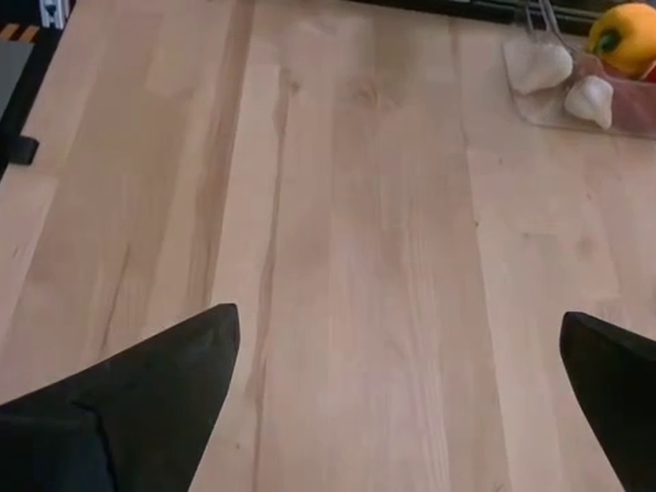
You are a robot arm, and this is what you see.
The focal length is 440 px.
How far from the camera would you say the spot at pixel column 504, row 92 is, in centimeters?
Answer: 50.4 cm
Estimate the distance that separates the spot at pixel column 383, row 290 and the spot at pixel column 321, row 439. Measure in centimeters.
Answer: 12.8 cm
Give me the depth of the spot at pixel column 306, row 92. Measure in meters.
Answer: 0.472 m
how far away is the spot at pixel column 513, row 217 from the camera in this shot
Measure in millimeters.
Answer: 426 mm
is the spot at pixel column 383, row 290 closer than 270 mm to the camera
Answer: no
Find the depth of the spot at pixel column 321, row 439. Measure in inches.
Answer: 12.8 in
